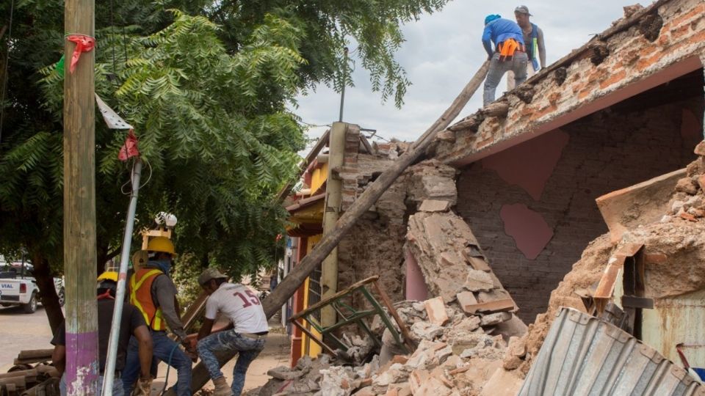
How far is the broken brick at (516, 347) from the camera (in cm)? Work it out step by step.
Edge pixels: (516, 336), (516, 356)
Actual size ≈ 13.2 cm
Size in the image = 356 − 336 = 20 px
Focal length ≈ 700 px
Distance = focal length × actual size ÷ size in the image = 700 × 13.2 ÷ 20 = 462.0 cm
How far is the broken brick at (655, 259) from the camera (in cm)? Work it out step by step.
Edge pixels: (643, 258), (667, 258)
Actual size ≈ 11.9 cm
Size in the image = 667 − 643 = 24 px
Distance = focal length × actual size ÷ size in the image = 700 × 11.9 ÷ 24 = 347.1 cm
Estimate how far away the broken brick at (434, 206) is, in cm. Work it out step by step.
Edge pixels: (419, 205), (450, 206)
Actual size ≈ 37.6 cm
Size in the image = √((450 − 419)² + (206 − 205)²) = 31 px
Distance = focal length × actual size ÷ size in the image = 700 × 37.6 ÷ 31 = 849.0 cm
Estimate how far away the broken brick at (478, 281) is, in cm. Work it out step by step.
Edge pixels: (463, 283), (494, 283)
Actual size ≈ 32.7 cm
Size in the image = 494 − 463 = 31 px
Distance = focal length × actual size ÷ size in the image = 700 × 32.7 ÷ 31 = 738.4 cm
